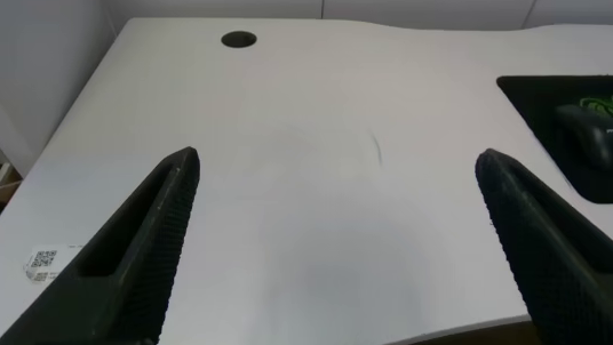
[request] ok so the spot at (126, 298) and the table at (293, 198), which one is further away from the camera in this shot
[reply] table at (293, 198)
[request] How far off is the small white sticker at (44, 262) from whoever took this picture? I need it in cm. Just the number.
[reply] 32.2
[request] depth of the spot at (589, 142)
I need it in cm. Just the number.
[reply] 43.4
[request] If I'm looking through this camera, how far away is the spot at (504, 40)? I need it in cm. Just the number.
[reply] 64.9
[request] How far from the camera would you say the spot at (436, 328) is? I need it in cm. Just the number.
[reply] 29.4
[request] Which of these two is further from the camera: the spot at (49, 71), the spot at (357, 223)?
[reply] spot at (49, 71)
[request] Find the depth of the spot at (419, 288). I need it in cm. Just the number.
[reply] 31.8
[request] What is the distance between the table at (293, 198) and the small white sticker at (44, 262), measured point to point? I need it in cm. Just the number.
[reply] 23.2
